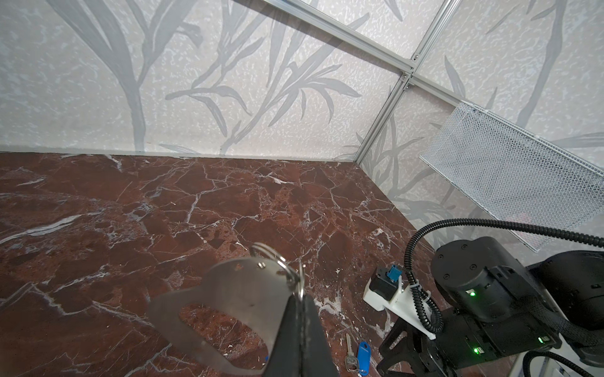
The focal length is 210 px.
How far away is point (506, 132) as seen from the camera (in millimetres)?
561

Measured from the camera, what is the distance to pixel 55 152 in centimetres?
43.3

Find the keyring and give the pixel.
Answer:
(235,294)

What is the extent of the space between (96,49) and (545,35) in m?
1.00

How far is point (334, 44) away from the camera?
0.61 metres

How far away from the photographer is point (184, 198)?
470 mm

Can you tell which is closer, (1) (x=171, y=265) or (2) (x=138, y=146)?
(1) (x=171, y=265)

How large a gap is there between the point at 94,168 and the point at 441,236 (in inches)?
38.50

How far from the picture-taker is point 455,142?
0.64 metres

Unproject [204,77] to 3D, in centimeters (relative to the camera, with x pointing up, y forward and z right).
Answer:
(24.7, 51.0, -23.3)

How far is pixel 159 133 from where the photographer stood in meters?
0.54

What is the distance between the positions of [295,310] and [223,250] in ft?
1.22

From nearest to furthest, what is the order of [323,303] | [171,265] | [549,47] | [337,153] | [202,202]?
1. [171,265]
2. [323,303]
3. [202,202]
4. [549,47]
5. [337,153]

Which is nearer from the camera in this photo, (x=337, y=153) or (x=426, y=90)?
(x=426, y=90)

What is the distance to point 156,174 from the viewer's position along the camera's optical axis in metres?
0.49

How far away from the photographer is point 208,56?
0.49 meters

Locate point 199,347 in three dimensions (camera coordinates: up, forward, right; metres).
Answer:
(-0.211, 0.299, -0.143)

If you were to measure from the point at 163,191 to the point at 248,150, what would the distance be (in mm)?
296
